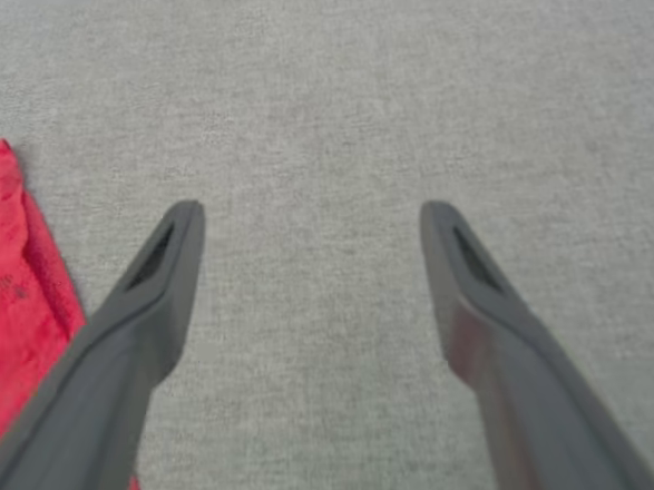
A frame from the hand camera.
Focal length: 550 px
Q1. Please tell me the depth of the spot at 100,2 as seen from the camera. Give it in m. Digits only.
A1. 0.30

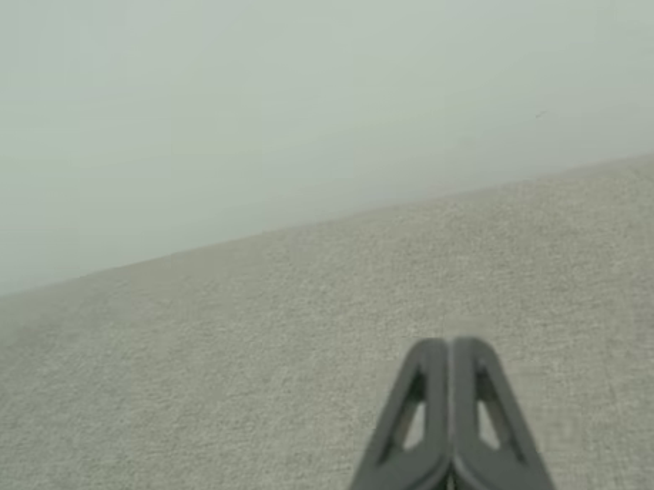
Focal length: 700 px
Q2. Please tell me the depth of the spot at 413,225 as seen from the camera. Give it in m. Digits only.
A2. 0.46

